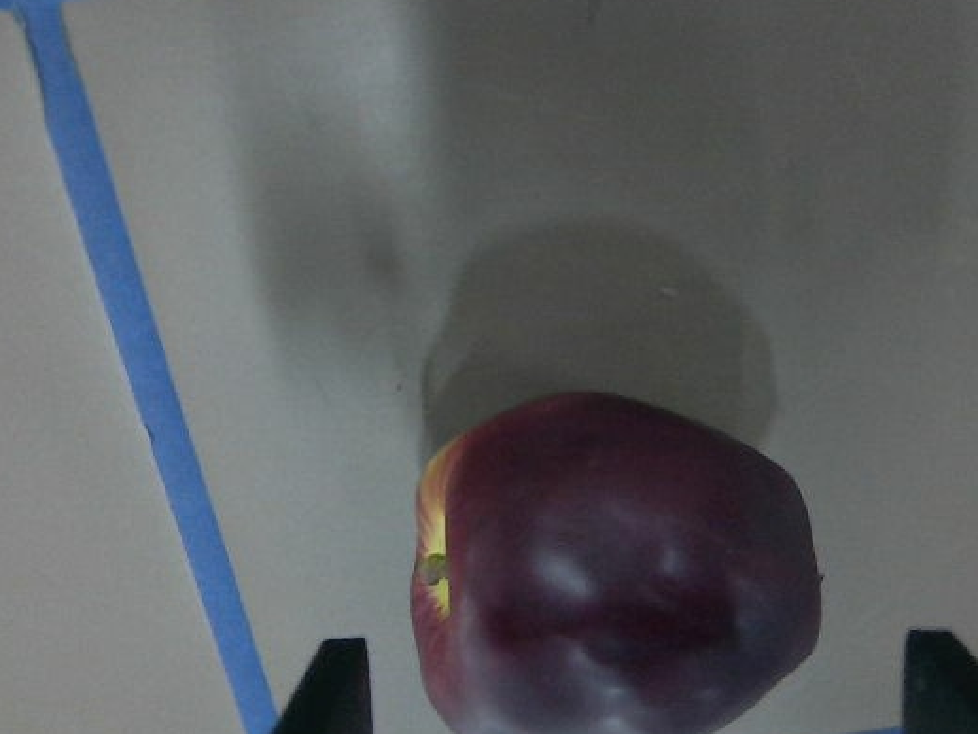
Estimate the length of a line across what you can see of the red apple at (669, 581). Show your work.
Actual size ≈ 8.5 cm
Edges: (413, 581), (818, 581)
Apparent size = 818 − 413 = 405 px
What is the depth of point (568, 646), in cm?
15.8
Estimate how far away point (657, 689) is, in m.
0.162
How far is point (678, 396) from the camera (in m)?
0.196
